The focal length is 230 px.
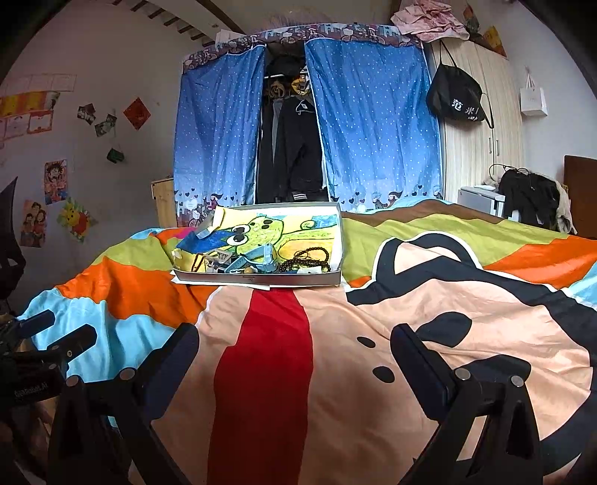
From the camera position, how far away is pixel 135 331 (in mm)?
286

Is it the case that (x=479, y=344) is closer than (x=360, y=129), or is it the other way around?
(x=479, y=344)

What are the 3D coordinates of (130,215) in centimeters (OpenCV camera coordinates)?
(-174.5, -46.5, 193.9)

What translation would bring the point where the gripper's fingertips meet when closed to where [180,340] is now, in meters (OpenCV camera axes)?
(-0.051, -0.001, -0.043)

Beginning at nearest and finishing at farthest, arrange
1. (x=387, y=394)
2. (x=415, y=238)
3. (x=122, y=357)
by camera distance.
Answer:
(x=387, y=394), (x=122, y=357), (x=415, y=238)

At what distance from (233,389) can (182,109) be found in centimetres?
163.3

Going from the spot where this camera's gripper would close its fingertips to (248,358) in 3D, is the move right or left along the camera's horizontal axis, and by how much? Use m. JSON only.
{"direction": "left", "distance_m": 0.060}

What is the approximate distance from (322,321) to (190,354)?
0.286m

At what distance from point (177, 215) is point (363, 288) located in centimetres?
137.1

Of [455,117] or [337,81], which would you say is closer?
[455,117]

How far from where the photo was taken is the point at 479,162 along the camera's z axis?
0.924 meters

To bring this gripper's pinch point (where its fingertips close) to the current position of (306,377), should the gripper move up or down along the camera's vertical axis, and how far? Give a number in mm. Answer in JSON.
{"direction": "down", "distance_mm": 96}

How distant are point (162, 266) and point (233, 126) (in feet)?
3.284

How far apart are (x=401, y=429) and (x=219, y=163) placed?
1.424 meters

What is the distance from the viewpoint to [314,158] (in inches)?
48.83

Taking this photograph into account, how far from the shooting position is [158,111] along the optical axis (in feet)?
6.712

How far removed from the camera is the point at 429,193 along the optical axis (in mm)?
1018

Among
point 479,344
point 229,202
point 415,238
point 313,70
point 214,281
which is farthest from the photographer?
point 229,202

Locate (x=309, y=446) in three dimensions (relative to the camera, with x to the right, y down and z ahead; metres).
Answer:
(0.013, 0.163, 0.151)

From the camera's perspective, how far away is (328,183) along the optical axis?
117.7cm

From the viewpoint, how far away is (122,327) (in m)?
0.297

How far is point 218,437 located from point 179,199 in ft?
4.870

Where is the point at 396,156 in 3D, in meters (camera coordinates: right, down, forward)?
(0.530, -0.536, 1.024)

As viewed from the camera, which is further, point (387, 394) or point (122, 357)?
point (122, 357)

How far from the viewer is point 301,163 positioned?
122.6 centimetres

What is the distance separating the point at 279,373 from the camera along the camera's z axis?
24.5cm

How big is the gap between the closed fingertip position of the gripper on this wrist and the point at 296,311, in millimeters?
268
